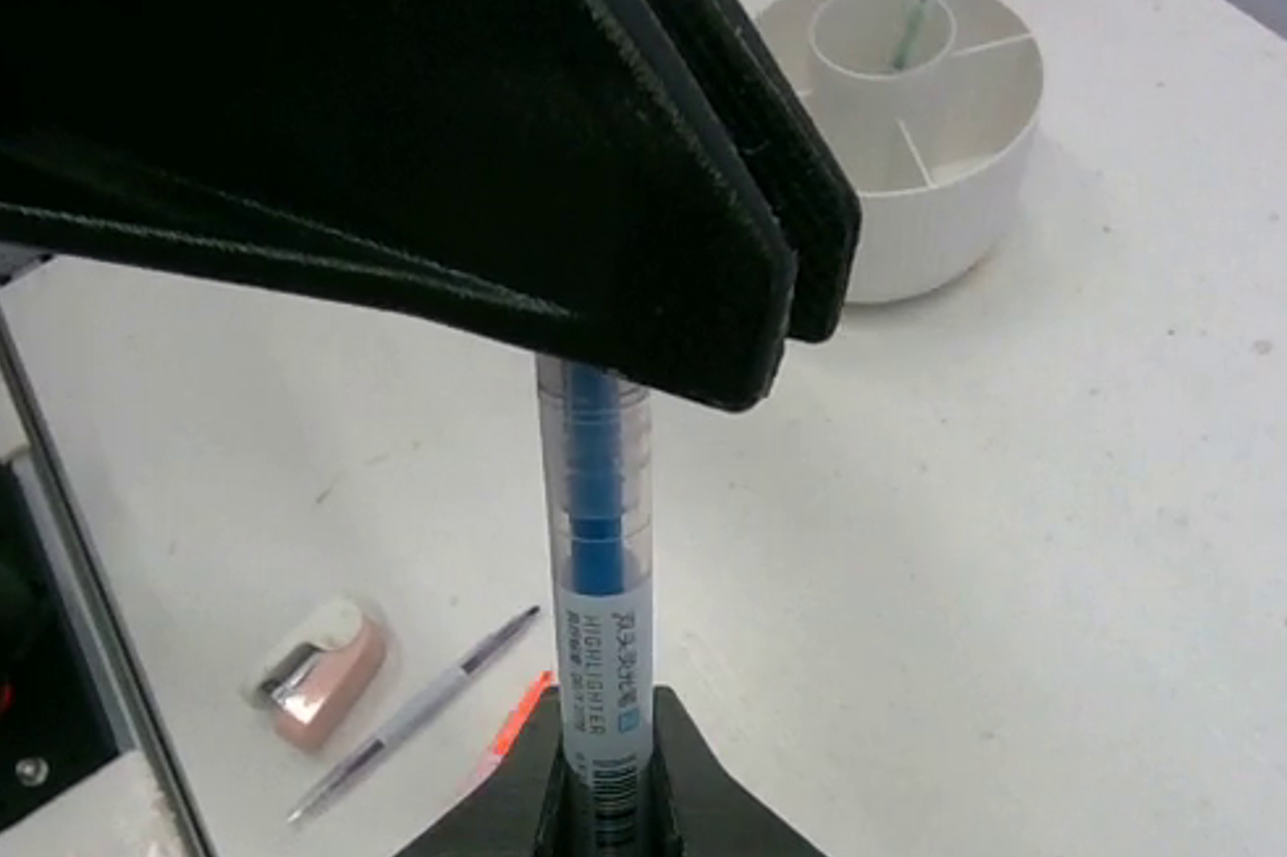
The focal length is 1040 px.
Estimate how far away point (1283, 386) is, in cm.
47.7
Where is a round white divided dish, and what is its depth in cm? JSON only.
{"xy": [931, 137], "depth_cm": 45.2}
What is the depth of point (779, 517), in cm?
48.5
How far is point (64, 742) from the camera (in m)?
0.47
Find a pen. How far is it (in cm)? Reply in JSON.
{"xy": [431, 701], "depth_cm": 46.6}
